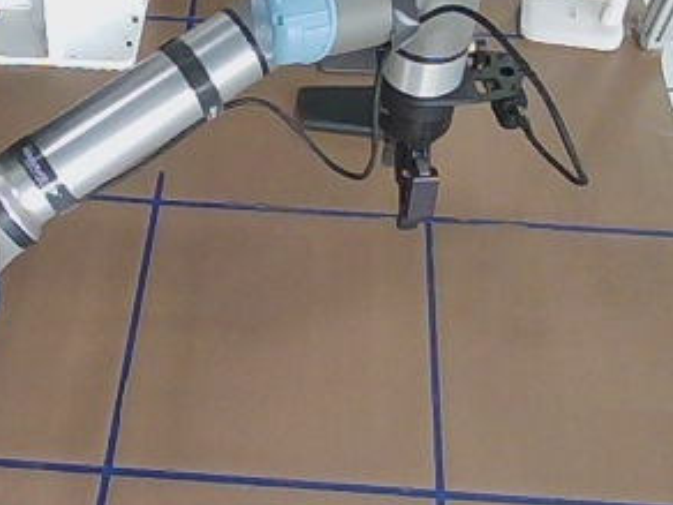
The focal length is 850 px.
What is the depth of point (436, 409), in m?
1.067
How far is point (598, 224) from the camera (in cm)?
123.2
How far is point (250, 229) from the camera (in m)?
1.224
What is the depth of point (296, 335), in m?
1.126
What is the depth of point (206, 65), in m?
0.775
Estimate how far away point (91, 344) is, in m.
1.121
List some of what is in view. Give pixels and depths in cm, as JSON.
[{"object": "aluminium frame post", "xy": [653, 31], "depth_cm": 140.9}, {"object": "white desk lamp", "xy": [577, 19], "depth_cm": 144.8}]
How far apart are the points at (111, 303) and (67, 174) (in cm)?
41.8
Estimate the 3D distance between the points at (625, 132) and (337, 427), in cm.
67.8
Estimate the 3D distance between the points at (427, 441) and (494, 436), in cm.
8.3
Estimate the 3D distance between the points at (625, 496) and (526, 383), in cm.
17.2
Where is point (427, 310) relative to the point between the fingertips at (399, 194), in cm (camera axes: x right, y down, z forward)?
7.2, 14.6, 22.1
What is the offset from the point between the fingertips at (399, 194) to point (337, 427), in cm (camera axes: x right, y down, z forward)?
-5.8, 28.3, 12.4
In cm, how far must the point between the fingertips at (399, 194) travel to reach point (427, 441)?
32.2
